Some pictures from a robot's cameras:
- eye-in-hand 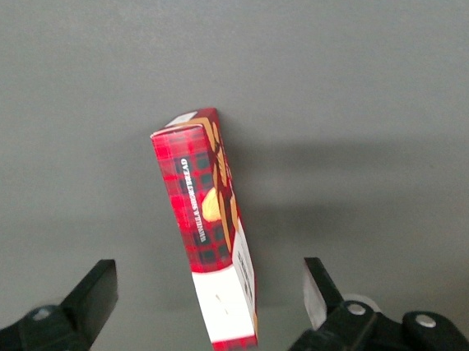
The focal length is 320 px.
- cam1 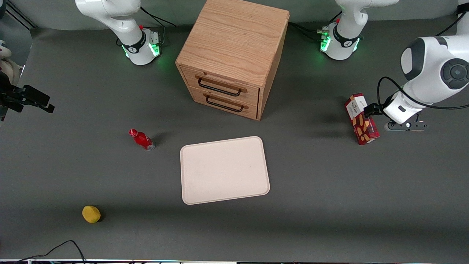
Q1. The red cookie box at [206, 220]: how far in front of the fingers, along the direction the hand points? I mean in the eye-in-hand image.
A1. 90 millimeters from the fingertips.

